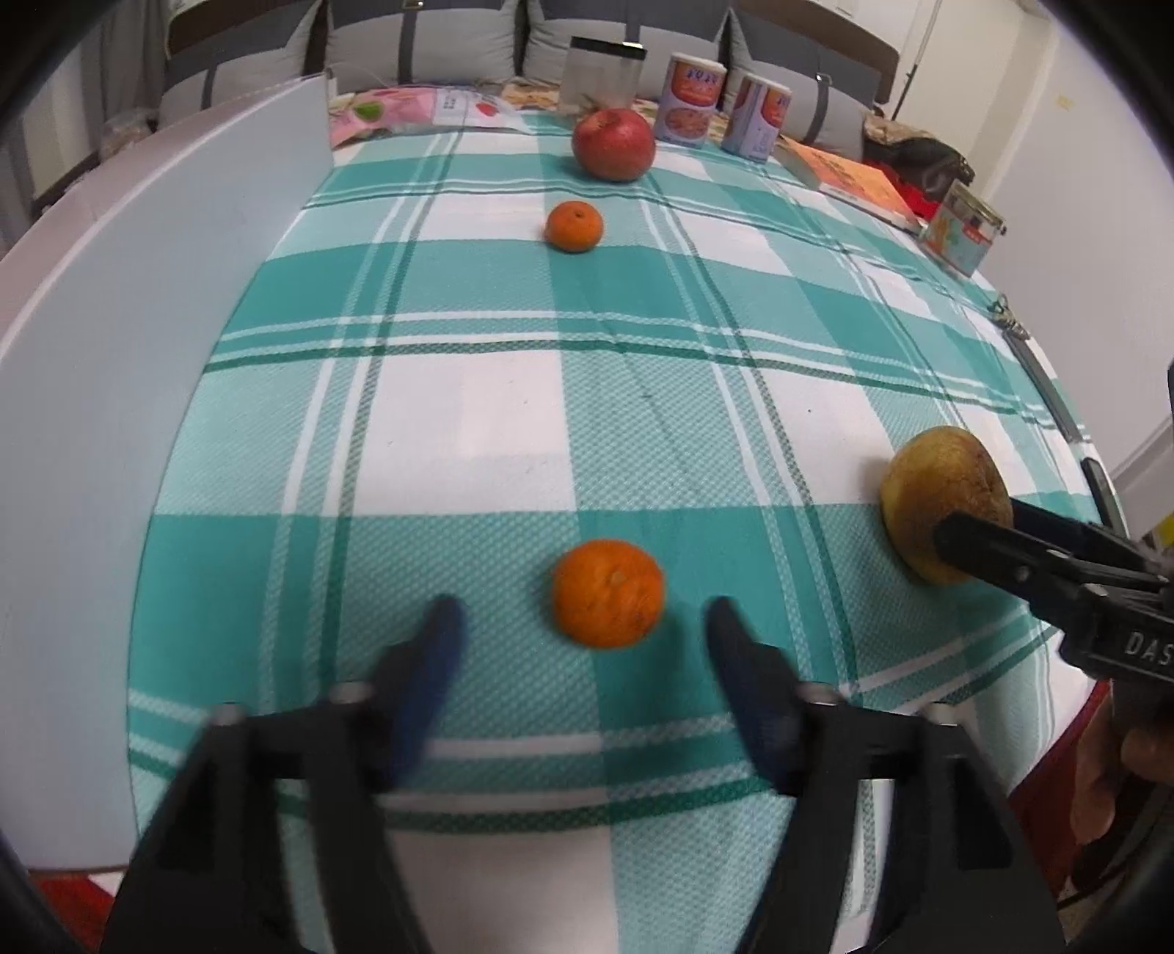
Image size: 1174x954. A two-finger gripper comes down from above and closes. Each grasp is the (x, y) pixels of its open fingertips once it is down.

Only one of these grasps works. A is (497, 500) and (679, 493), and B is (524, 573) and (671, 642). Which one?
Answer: B

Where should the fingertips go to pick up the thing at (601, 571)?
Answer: [[514, 595], [683, 609]]

